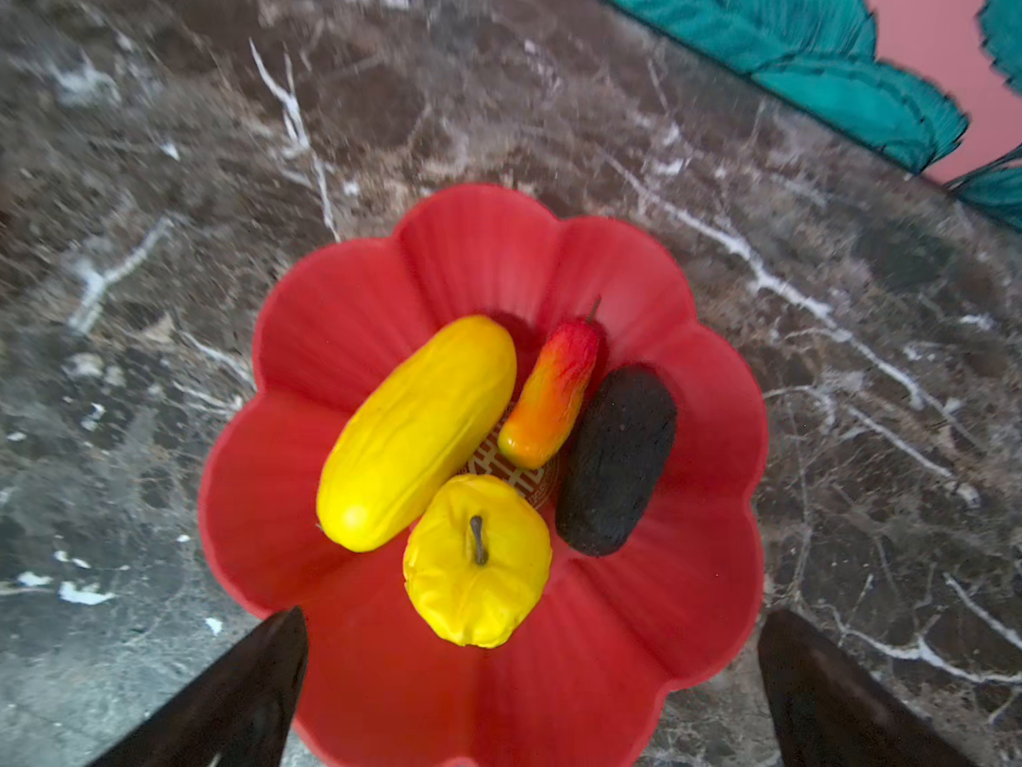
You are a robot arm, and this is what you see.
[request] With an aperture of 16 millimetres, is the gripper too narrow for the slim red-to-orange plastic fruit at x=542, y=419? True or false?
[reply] true
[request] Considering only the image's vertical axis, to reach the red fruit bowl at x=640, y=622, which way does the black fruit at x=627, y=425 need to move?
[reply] down
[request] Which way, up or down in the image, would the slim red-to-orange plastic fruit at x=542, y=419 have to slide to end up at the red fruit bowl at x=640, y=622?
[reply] down
